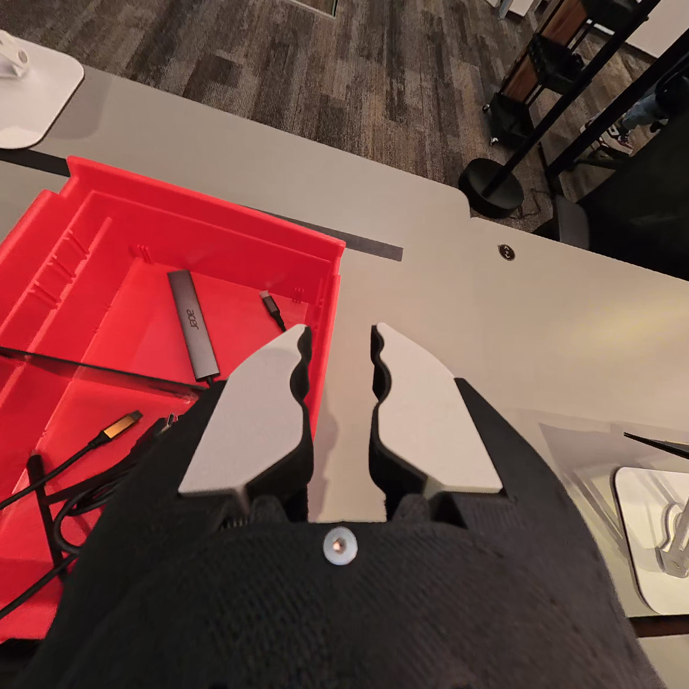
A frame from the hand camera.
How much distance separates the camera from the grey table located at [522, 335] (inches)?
18.0 inches

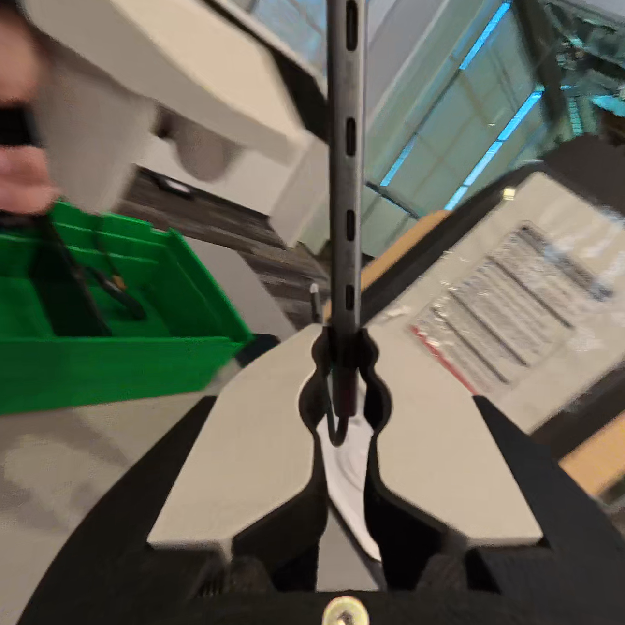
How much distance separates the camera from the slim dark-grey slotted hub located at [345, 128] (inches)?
4.2 inches

